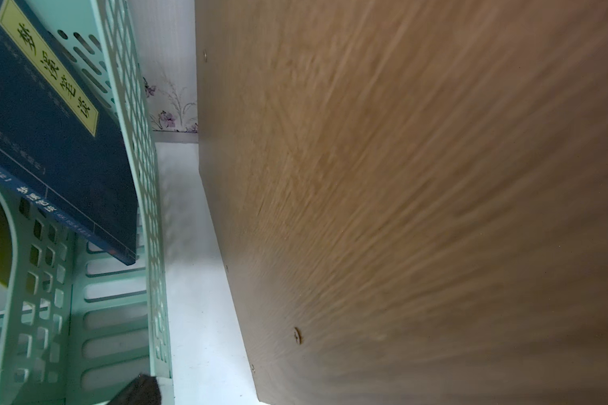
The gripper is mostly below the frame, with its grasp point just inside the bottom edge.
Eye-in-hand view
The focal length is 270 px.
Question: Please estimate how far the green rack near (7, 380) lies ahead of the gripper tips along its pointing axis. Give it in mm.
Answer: 44

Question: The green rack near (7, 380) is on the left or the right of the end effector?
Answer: left

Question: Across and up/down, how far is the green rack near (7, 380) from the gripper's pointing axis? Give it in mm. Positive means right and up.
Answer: -164, -58

